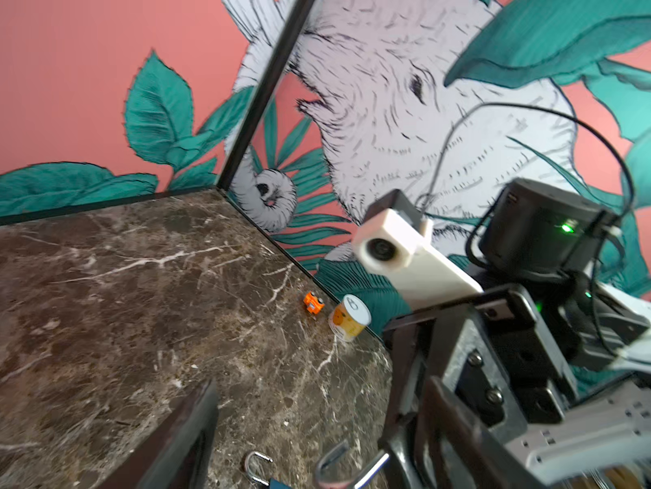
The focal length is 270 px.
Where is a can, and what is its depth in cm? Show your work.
Position in the image: (350, 316)
Endpoints: (334, 332), (363, 303)
Size in pixels = sqrt((363 - 334)^2 + (332 - 303)^2) = 41 px
Real size ≈ 9.3 cm
Depth = focal length * real size / size in pixels = 270 * 9.3 / 41 = 61.2 cm
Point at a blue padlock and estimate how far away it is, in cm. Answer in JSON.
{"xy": [247, 471], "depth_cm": 33.7}
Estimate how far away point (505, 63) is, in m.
0.521
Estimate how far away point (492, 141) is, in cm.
56.0
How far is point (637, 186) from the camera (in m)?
0.494
